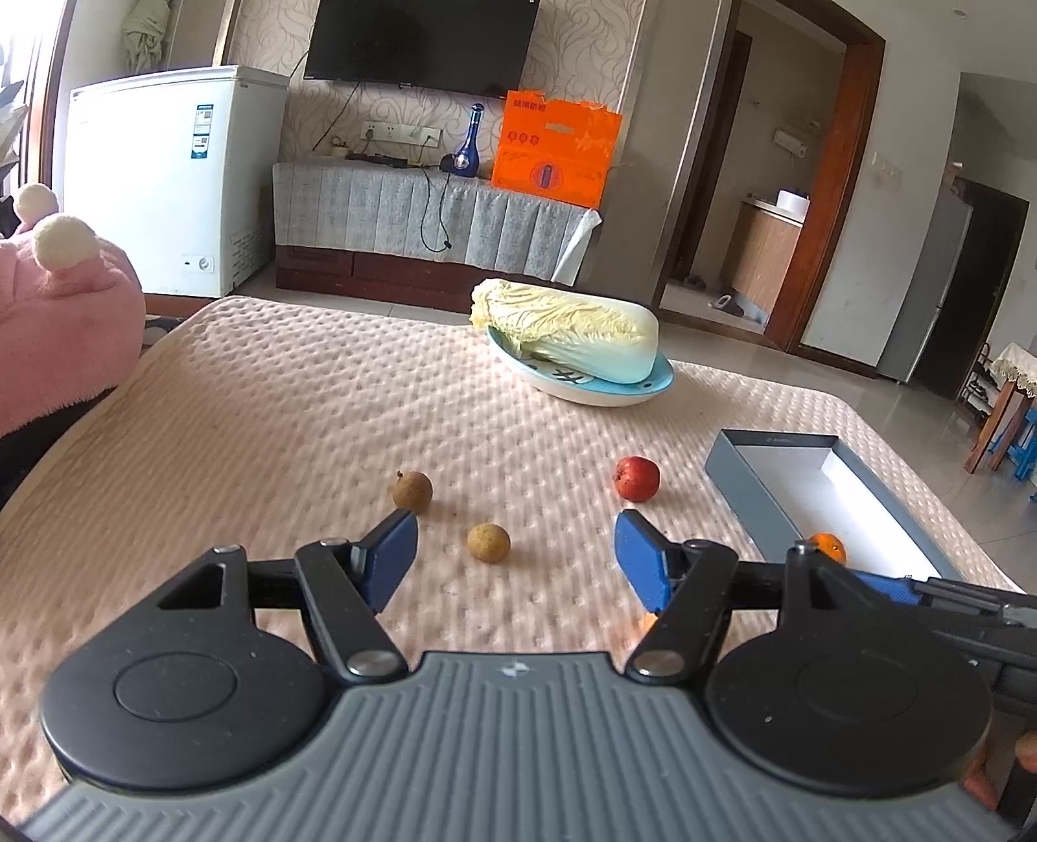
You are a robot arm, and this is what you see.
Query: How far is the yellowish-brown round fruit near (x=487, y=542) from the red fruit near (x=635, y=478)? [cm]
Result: 12.8cm
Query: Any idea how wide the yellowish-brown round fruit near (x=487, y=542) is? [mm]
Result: 25mm
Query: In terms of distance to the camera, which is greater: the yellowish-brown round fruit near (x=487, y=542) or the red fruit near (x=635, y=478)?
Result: the red fruit
